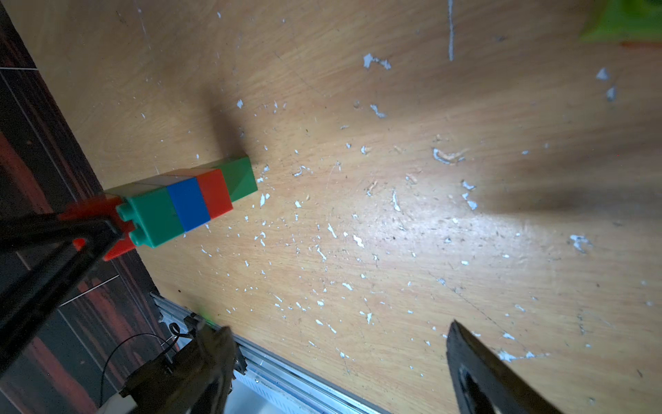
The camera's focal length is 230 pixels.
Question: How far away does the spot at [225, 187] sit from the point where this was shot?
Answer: approx. 17.6 centimetres

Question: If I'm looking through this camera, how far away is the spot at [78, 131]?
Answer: approx. 45.4 centimetres

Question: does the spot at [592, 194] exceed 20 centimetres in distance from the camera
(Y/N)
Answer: N

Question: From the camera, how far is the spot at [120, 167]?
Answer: approx. 40.3 centimetres

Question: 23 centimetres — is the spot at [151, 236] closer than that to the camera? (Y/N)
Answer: Y

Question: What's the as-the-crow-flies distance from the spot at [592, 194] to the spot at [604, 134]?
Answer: approx. 2.3 centimetres

